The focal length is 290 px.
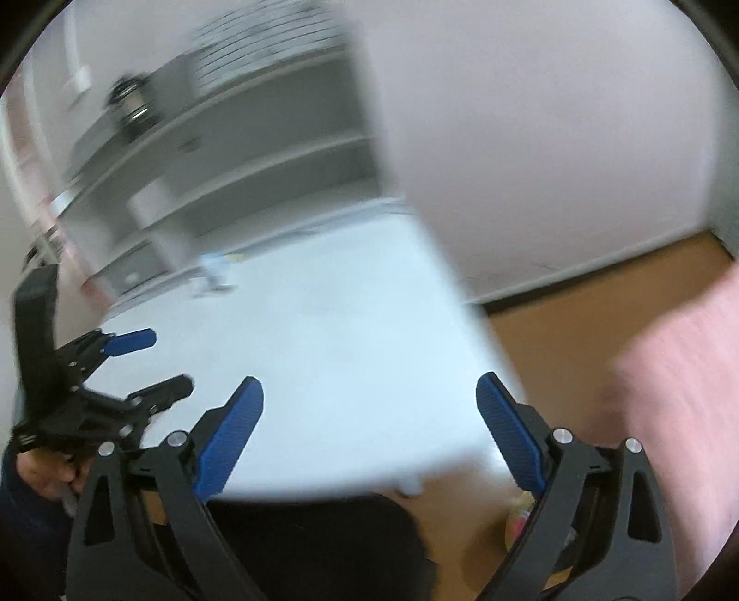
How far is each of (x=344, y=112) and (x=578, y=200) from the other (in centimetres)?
80.1

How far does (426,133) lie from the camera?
56.9cm

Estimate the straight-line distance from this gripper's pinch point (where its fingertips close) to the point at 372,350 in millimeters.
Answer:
137

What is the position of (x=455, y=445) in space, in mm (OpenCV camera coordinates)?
(62, 106, 185)

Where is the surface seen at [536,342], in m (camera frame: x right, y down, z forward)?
(0.607, 0.144, 0.912)

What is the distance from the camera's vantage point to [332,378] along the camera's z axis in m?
0.253

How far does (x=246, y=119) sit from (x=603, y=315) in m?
1.376

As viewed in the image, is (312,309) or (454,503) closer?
(312,309)

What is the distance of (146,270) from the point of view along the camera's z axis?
50.4cm

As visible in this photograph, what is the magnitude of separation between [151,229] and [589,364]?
1.327 metres

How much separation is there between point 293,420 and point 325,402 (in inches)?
1.34

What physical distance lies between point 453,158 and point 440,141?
0.193 feet

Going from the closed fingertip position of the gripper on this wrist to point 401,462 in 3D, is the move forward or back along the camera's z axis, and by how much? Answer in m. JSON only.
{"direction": "forward", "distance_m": 0.057}

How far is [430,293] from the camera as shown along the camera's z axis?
30.0 centimetres

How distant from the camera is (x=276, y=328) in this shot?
0.315m

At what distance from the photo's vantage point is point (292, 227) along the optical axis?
48.5cm

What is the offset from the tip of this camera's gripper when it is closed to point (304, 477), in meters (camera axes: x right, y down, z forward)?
(-0.054, 0.102, 0.061)

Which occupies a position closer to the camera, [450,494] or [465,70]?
[465,70]

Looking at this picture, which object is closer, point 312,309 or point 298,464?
point 298,464

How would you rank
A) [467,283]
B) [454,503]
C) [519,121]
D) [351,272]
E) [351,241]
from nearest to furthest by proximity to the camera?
[351,272]
[351,241]
[519,121]
[454,503]
[467,283]

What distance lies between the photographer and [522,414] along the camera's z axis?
77 mm

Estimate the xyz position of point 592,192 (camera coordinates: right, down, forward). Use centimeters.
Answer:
(77.5, -38.7, 71.3)

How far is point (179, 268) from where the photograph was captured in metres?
0.510

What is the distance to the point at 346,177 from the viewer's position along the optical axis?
0.591 m

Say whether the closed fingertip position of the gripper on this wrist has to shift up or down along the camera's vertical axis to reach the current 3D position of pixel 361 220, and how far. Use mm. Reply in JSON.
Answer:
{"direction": "up", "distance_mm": 171}

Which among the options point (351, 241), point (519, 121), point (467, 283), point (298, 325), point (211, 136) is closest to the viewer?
point (298, 325)

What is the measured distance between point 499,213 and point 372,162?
16.29 inches
